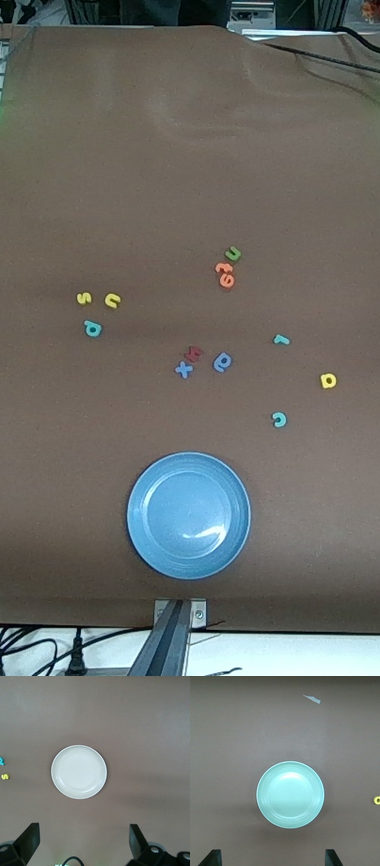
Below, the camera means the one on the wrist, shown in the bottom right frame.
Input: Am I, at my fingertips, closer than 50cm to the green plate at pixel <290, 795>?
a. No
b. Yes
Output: b
